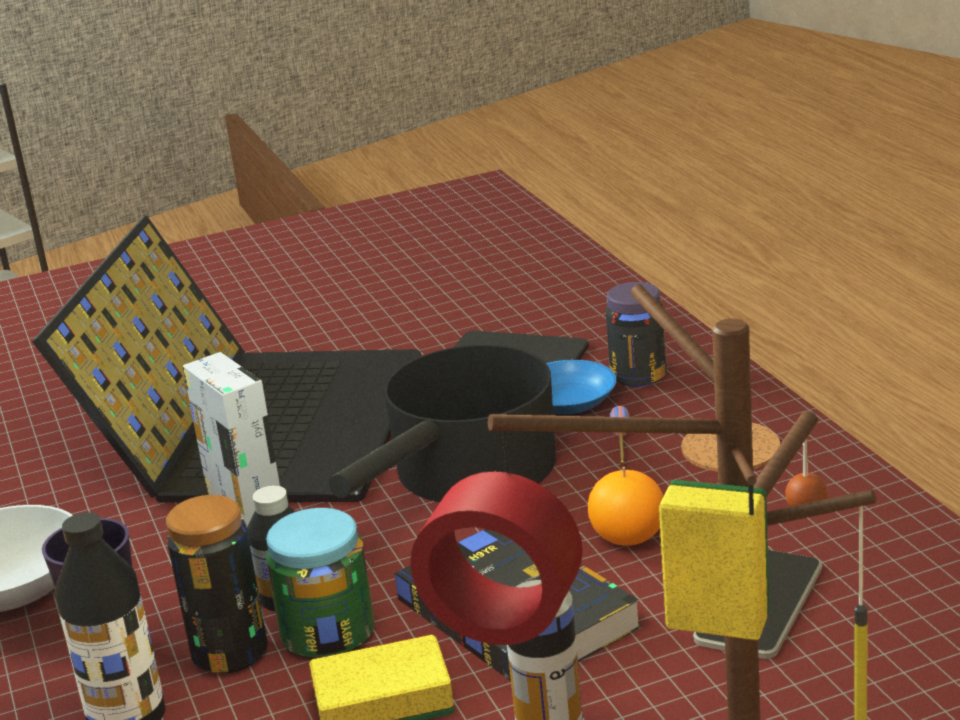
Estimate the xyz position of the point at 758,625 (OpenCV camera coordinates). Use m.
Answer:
(0.176, 0.168, 1.052)

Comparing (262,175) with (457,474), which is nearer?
(457,474)

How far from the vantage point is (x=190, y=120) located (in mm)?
4639

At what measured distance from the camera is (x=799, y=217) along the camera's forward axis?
13.731 ft

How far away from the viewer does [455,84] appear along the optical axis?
16.976 ft

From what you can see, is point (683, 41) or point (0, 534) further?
point (683, 41)

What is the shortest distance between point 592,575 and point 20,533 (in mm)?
581

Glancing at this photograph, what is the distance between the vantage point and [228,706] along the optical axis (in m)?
1.40

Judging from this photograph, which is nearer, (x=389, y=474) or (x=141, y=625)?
(x=141, y=625)

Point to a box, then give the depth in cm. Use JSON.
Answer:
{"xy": [231, 430], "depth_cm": 155.3}

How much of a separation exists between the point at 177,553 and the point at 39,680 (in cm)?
19.2

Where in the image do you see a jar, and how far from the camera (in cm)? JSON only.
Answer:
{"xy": [634, 337], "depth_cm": 181.2}

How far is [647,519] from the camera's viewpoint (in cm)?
152.5

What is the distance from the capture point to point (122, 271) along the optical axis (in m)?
1.84

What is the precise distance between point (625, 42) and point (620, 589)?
4.32m

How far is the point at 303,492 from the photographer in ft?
5.52

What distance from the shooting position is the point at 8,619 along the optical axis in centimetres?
154.8

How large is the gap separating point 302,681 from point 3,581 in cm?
36.2

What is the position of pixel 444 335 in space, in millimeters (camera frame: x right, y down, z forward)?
(-43, -30, 2015)
